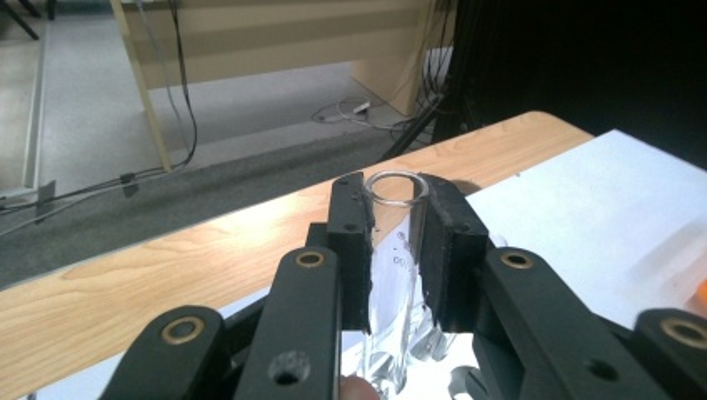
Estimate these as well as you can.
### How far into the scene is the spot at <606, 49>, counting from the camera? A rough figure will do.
0.99 meters

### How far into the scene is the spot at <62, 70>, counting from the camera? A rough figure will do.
2.08 meters

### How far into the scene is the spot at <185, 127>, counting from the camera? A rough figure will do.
1.50 meters

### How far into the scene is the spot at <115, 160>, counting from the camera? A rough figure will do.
1.46 meters

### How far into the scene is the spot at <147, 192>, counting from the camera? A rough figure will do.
1.33 meters

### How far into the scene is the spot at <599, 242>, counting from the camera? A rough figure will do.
0.30 meters

